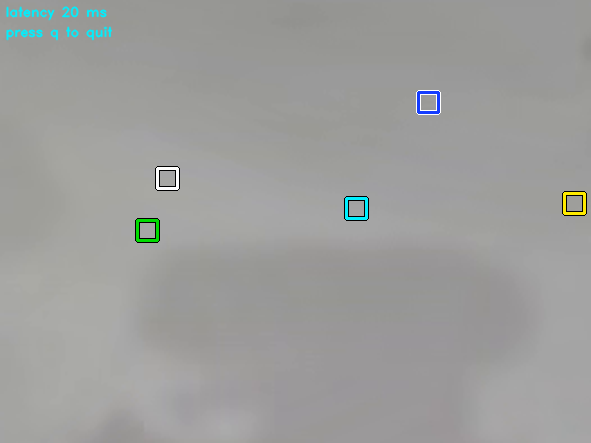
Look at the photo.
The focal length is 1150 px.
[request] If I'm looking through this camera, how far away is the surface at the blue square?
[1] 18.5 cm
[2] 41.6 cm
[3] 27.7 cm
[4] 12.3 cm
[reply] 3
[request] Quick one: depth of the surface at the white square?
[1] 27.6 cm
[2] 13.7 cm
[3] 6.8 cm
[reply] 1
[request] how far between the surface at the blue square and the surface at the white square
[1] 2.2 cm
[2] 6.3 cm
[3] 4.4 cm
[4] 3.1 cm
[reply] 2
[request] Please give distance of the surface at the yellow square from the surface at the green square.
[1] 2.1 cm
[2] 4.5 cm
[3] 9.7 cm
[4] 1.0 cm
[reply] 3
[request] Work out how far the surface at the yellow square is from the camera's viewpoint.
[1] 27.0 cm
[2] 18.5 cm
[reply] 1
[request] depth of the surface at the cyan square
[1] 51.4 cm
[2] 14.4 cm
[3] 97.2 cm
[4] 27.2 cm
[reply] 4
